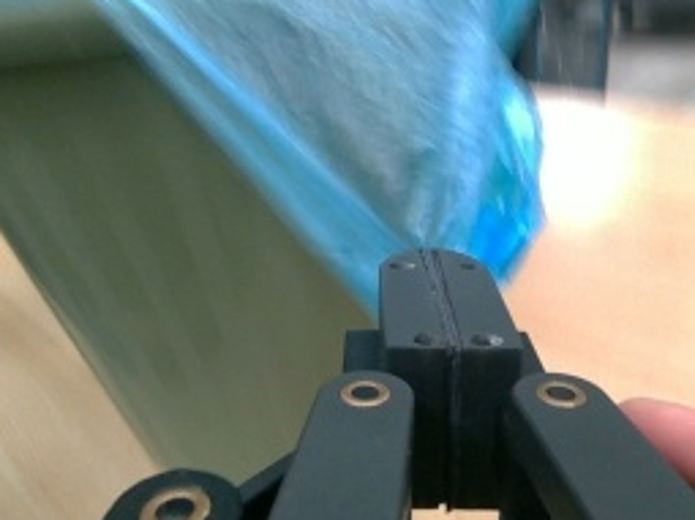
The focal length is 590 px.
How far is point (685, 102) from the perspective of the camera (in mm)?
2295

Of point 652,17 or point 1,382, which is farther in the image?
point 652,17

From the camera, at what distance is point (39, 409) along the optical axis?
0.318 m

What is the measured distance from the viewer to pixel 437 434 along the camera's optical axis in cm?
8.1

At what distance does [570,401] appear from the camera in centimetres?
7.0

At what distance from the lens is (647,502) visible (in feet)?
0.170

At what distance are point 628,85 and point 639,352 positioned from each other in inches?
104.05

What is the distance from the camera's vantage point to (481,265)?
113mm

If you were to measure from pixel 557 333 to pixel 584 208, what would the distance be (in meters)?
0.142

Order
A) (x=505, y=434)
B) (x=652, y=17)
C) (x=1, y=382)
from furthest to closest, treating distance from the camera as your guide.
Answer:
(x=652, y=17), (x=1, y=382), (x=505, y=434)

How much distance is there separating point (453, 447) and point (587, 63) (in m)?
2.076

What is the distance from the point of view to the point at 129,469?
0.272m

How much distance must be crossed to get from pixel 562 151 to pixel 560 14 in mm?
1407

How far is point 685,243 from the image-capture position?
358 mm

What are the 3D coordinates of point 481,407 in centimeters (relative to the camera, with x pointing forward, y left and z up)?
(7.9, -1.8, -2.0)

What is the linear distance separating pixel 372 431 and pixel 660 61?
3.263 m

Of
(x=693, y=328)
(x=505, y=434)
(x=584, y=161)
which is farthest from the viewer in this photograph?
(x=584, y=161)

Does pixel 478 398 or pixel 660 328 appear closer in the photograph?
pixel 478 398

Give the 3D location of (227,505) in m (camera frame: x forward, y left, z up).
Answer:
(0.057, 0.011, -0.023)

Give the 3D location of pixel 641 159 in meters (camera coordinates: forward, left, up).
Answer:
(0.466, -0.239, 0.082)

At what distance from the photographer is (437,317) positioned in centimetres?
8.7
